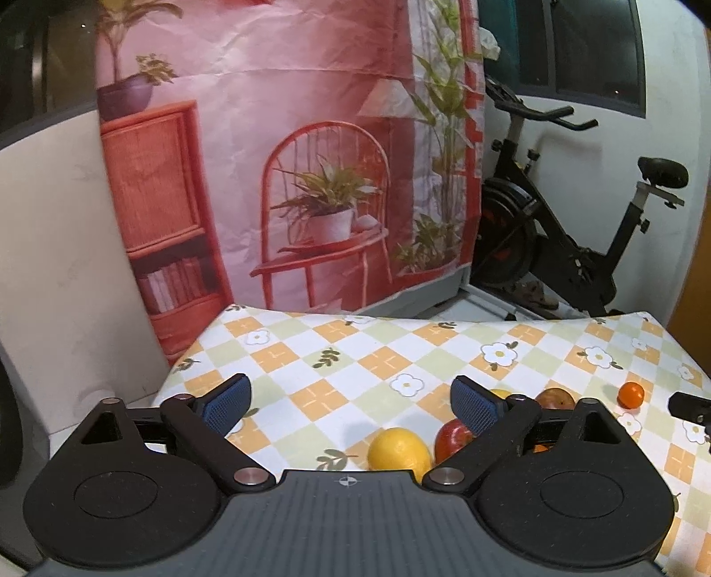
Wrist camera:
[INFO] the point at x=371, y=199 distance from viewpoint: 94.6 cm.
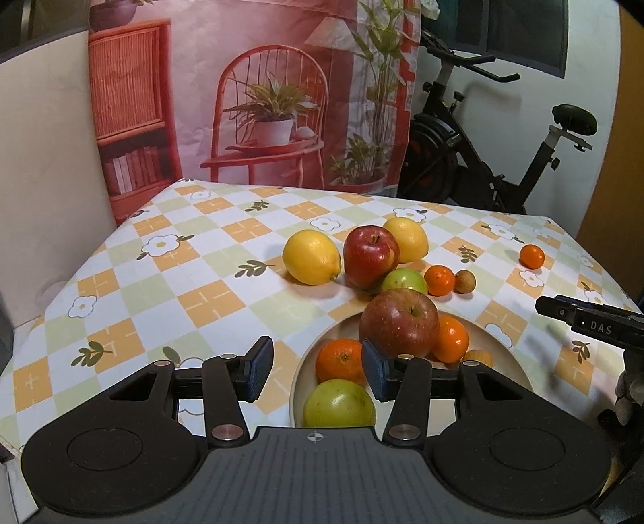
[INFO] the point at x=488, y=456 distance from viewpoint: 4.6 cm.
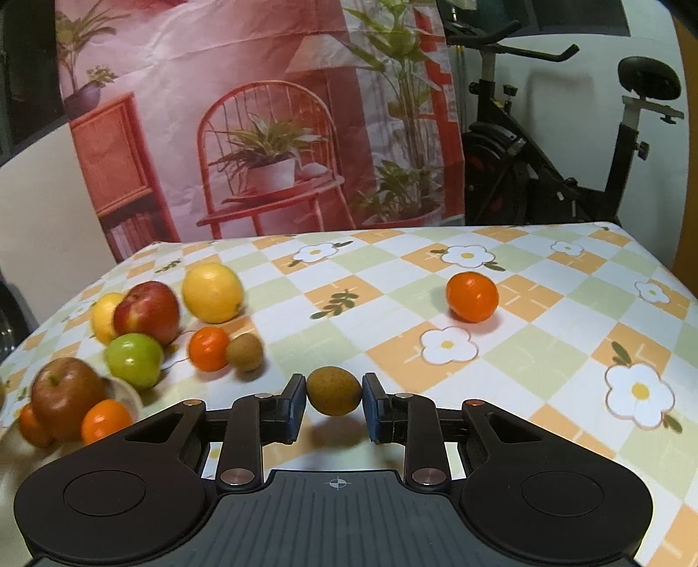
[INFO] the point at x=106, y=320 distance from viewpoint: 26.4 cm.
